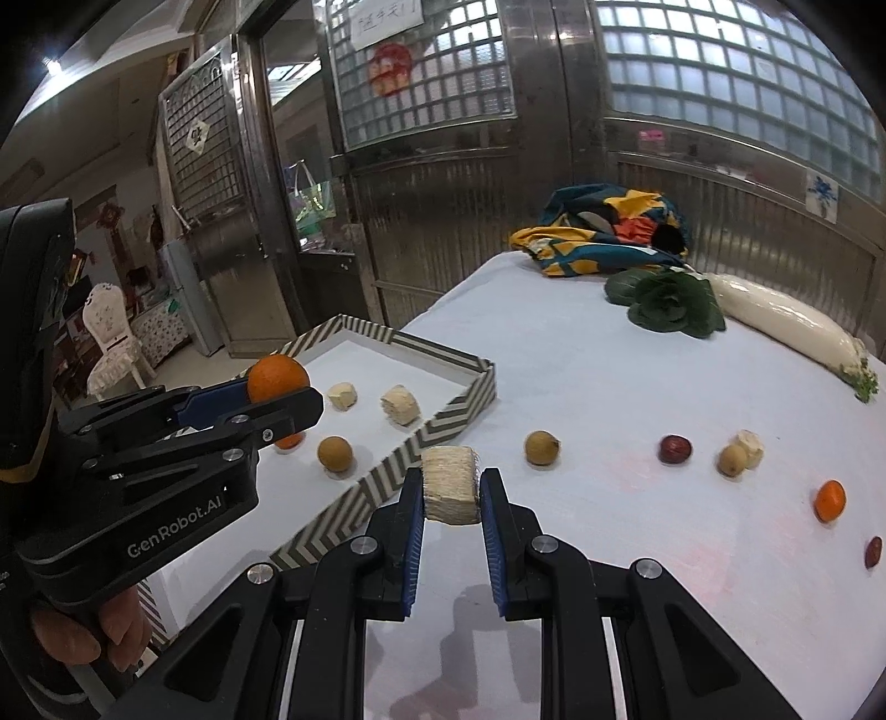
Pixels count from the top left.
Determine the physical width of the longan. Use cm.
3.0 cm
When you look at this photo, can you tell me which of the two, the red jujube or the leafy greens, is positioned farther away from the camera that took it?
The leafy greens
